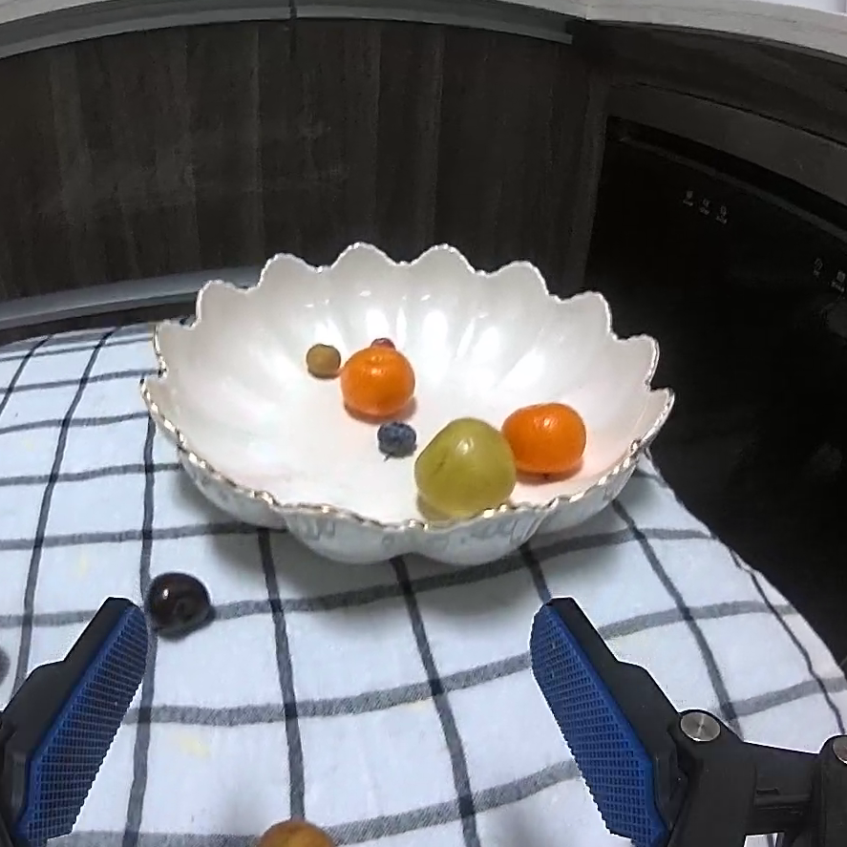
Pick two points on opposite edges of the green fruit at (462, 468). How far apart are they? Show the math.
Physical size ≈ 4.8 cm
Endpoints: (413, 477), (514, 460)
Size in the image = √((514 - 413)² + (477 - 460)²) = 102 px
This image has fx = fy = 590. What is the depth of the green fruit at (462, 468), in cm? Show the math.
Distance = focal length · physical size / size in the image = 590 · 4.8 / 102 = 27.8 cm
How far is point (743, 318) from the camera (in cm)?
49.2
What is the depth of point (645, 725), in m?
0.071
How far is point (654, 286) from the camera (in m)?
0.627
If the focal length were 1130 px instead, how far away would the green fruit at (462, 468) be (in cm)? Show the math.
Distance = focal length · physical size / size in the image = 1130 · 4.8 / 102 = 53.2 cm
